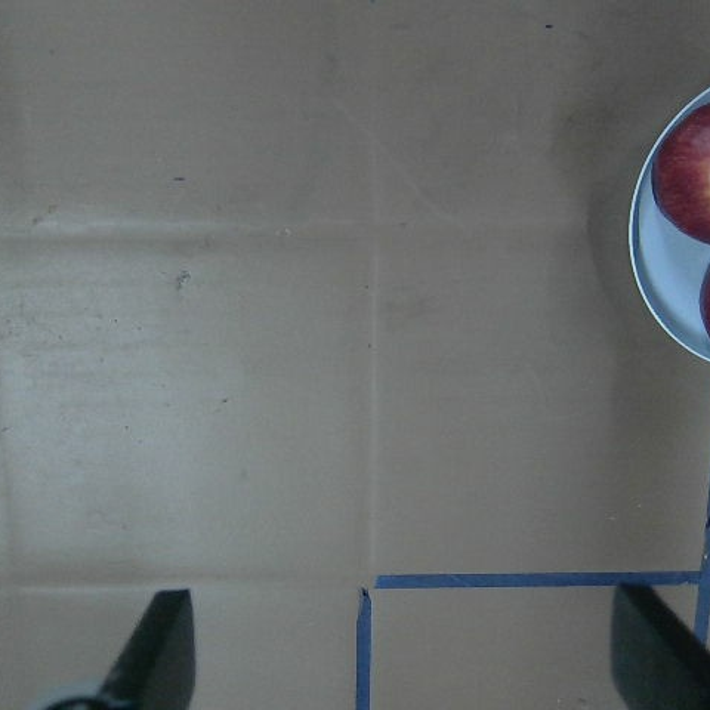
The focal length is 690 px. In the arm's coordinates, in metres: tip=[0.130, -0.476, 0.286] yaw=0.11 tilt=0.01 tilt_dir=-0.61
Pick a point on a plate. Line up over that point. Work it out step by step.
Plate: at (667, 259)
Spot straight below the gripper: (362, 390)
Offset right in the image ≈ 0.192 m
Offset up in the image ≈ 0.079 m
Image right, in the arm's axes = (cos(yaw), sin(yaw)) = (cos(0.11), sin(0.11)) = (0.994, 0.110)
Image up, in the arm's axes = (-sin(yaw), cos(yaw)) = (-0.110, 0.994)
Move = offset right × image right + offset up × image up = 0.192 × (0.994, 0.110) + 0.079 × (-0.110, 0.994) = (0.182, 0.100) m
Goal = tip + move = (0.130, -0.476) + (0.182, 0.100) = (0.312, -0.376) m
Length of the move = √(0.182² + 0.100²) = 0.208 m
Lined up to begin with (within 0.02 m)? 0.208 ≥ 0.02, so no
